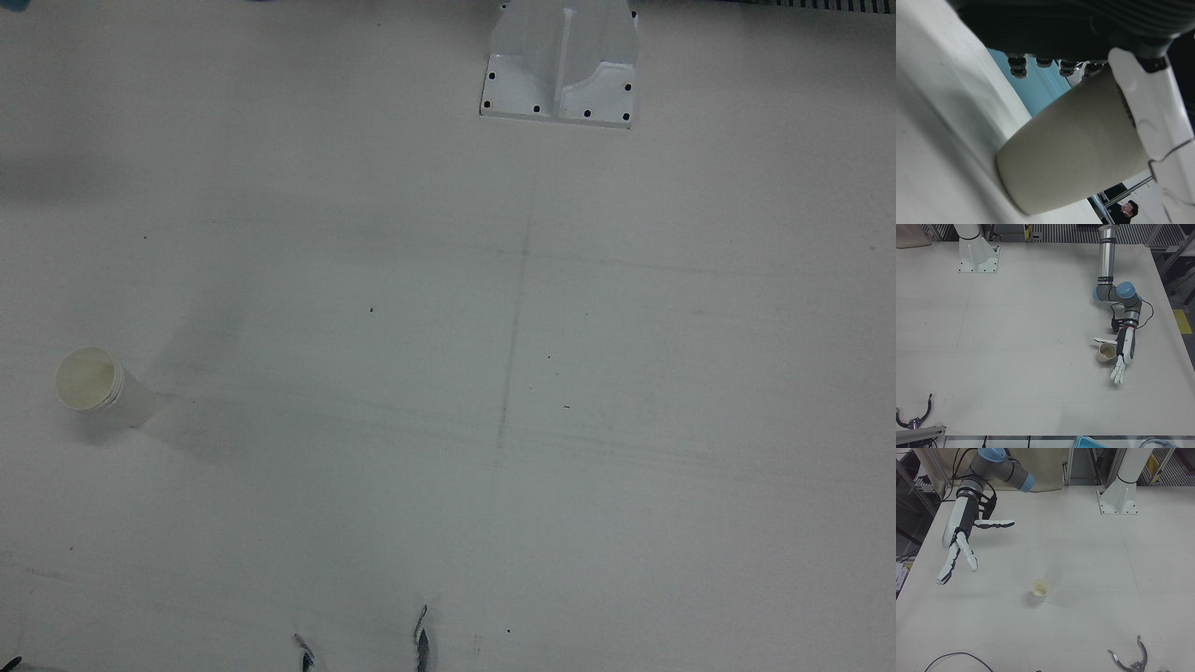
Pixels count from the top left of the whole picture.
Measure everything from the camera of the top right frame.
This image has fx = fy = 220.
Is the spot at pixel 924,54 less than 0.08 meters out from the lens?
No
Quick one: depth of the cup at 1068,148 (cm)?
That's 11.7 centimeters.
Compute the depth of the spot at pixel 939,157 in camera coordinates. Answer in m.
Estimated at 0.096 meters.
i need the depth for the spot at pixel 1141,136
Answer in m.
0.082 meters, roughly.
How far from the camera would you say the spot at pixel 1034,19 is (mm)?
Its depth is about 76 millimeters.
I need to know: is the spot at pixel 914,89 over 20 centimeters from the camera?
No
